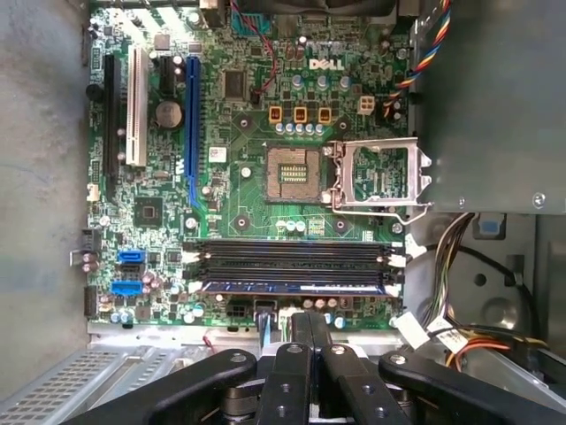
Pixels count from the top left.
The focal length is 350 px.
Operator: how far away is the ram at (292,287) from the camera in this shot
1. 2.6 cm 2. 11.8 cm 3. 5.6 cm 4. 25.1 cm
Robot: 4
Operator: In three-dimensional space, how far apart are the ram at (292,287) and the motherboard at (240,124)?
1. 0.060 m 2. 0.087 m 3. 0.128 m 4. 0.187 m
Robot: 3
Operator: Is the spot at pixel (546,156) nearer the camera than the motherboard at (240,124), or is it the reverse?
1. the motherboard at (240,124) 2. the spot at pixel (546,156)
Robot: 2
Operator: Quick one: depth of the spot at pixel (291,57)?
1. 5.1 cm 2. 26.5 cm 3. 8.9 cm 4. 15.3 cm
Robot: 2
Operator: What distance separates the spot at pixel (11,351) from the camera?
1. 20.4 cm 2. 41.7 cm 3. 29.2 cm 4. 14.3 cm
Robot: 1
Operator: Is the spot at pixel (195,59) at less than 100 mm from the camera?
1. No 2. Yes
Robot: 1
